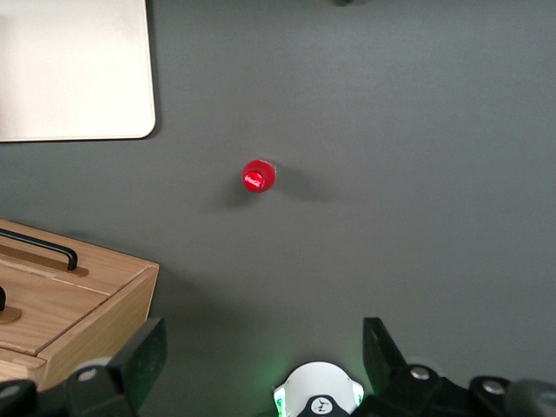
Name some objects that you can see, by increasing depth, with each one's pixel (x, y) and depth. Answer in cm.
1. wooden drawer box: [69, 319], 42.8 cm
2. red bottle: [259, 175], 46.7 cm
3. white tray: [70, 69], 59.0 cm

